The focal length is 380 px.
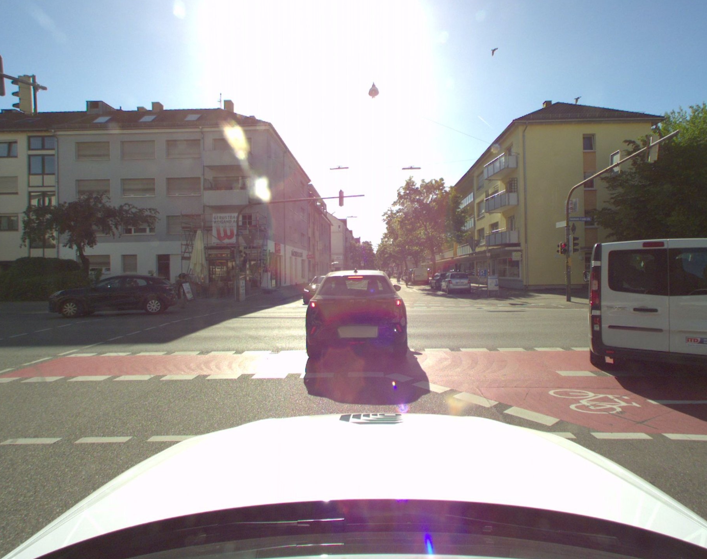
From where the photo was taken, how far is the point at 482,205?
37.4 meters

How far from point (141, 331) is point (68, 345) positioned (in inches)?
68.5

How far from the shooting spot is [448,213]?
33299mm

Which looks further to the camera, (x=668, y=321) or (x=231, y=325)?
(x=231, y=325)

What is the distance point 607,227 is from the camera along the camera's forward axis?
2243 cm

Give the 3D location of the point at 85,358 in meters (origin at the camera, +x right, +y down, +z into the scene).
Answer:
(-4.98, 1.44, 7.28)

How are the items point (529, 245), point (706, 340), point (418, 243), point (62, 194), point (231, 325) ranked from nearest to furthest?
point (706, 340)
point (231, 325)
point (529, 245)
point (62, 194)
point (418, 243)

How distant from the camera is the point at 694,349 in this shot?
15.4ft

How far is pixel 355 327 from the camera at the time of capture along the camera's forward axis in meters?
6.27

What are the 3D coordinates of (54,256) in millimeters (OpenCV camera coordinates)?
(-22382, -1755, 29122)

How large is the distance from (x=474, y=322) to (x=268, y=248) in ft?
66.6

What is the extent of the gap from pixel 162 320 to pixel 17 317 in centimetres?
690

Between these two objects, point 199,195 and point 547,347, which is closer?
point 547,347

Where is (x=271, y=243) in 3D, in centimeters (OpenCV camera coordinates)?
(-616, -274, 2893)

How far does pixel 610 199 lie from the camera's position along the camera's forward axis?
26.6 meters

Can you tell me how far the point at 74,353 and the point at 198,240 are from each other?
1689 cm

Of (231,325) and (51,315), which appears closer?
(231,325)

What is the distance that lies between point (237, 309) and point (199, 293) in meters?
8.71

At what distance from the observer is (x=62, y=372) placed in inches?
249

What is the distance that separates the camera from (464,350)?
275 inches

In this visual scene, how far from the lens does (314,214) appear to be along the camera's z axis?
49947mm

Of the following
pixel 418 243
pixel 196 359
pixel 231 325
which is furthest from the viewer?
pixel 418 243

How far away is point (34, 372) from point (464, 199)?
42.8 metres
